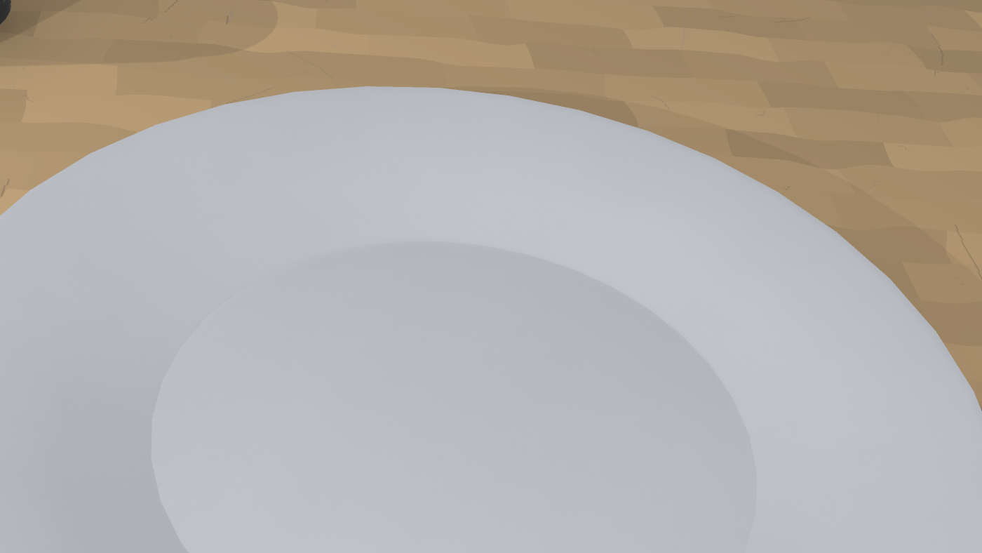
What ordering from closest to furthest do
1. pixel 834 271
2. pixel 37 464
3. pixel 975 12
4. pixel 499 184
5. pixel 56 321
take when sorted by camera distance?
pixel 37 464 → pixel 56 321 → pixel 834 271 → pixel 499 184 → pixel 975 12

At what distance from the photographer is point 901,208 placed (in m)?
0.44

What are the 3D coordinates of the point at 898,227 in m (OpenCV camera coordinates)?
(0.130, -0.016, 0.428)

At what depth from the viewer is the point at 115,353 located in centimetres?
32.7

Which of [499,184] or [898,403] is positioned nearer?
[898,403]

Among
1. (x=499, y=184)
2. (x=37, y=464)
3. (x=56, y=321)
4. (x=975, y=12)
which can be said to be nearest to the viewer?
(x=37, y=464)

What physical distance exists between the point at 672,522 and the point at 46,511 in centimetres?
14.0

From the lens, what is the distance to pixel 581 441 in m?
0.33

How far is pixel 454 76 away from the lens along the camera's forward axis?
46.4cm

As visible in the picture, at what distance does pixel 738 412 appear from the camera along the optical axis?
0.34 metres

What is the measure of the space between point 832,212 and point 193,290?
20.4cm

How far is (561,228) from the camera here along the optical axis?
0.39 m

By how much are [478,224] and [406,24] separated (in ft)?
0.42

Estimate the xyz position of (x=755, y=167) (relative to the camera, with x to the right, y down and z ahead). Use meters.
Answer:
(0.088, -0.036, 0.444)

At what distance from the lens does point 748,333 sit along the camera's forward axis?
1.193 feet

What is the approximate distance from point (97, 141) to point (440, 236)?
111mm

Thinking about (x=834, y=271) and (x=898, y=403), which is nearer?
(x=898, y=403)

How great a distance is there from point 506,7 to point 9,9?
0.18 m

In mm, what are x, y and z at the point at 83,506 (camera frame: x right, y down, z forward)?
(-88, 49, 288)

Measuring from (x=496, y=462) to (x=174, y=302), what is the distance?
0.310 ft

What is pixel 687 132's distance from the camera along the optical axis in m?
0.46

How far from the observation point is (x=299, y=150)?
390mm

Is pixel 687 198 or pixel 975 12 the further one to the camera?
pixel 975 12
